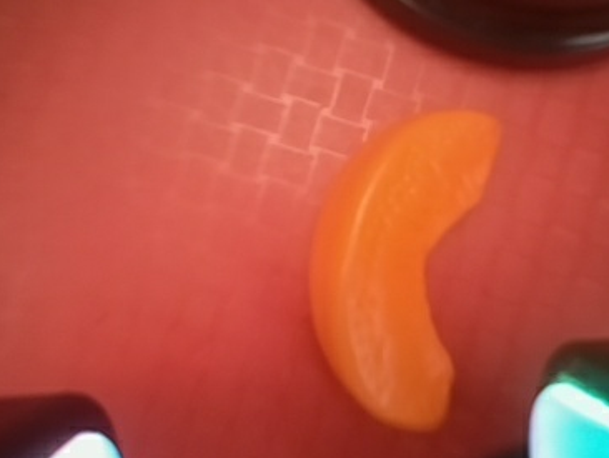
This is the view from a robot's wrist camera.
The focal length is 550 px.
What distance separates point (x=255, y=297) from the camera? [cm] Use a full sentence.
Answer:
The range from the camera to point (x=255, y=297) is 11.0 centimetres.
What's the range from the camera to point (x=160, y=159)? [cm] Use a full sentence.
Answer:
Seen from the camera, point (x=160, y=159) lies at a depth of 11.2 centimetres.
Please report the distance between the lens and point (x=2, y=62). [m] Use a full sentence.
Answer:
From where the picture was taken, point (x=2, y=62) is about 0.113 metres away.
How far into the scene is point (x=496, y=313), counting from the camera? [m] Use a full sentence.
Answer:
Looking through the camera, point (x=496, y=313) is about 0.108 metres away.
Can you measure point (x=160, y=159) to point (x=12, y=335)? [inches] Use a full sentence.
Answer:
The estimated distance from point (x=12, y=335) to point (x=160, y=159) is 1.8 inches.
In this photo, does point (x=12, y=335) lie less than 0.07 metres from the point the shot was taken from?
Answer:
No
